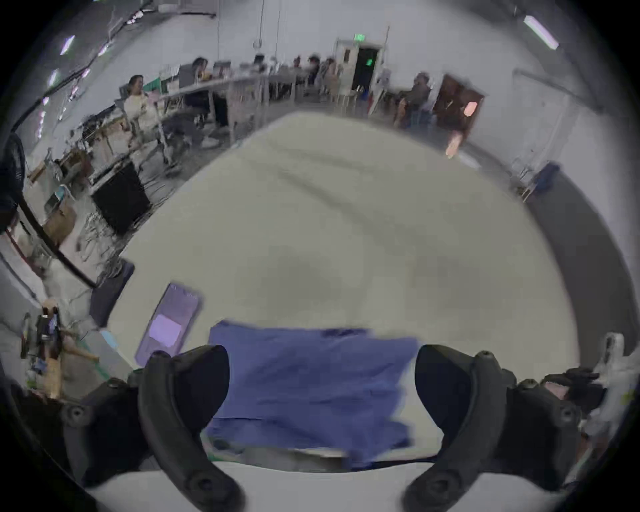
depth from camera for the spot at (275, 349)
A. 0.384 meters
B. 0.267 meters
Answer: B. 0.267 meters
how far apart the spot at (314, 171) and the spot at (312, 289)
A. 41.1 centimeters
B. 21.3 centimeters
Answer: A. 41.1 centimeters
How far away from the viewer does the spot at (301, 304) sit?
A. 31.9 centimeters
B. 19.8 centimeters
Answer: A. 31.9 centimeters
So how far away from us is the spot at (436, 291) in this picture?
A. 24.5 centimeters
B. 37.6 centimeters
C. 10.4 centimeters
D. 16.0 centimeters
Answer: B. 37.6 centimeters
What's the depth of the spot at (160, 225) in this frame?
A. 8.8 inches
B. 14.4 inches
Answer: B. 14.4 inches
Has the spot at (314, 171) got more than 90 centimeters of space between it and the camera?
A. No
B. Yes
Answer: A. No
